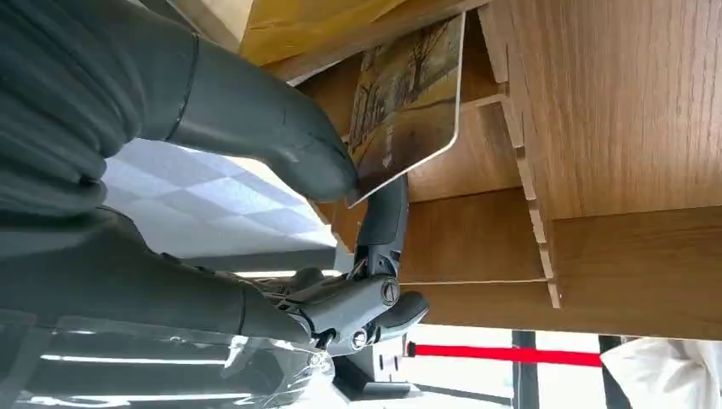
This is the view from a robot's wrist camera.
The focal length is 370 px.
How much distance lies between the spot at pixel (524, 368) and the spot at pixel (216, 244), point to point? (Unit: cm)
309.1 centimeters

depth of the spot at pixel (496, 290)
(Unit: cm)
21.9 centimeters

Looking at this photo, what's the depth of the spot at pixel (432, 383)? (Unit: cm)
358.0 centimeters

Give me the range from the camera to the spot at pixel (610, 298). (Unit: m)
0.191 meters

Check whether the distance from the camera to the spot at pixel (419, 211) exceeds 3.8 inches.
yes

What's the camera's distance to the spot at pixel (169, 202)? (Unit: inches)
109.5 inches

